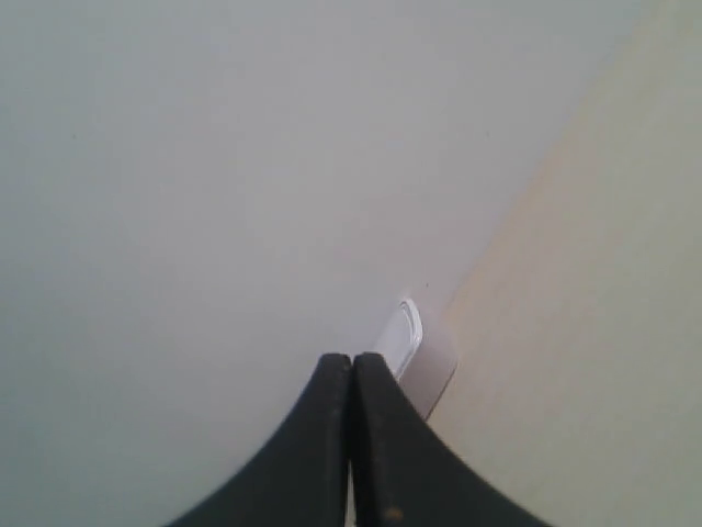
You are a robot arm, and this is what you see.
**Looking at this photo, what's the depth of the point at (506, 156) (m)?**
0.668 m

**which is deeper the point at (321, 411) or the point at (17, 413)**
The point at (17, 413)

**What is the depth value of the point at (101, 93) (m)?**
0.629 m

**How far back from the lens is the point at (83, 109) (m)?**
0.634 m

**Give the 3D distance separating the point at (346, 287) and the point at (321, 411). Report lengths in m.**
0.632 m

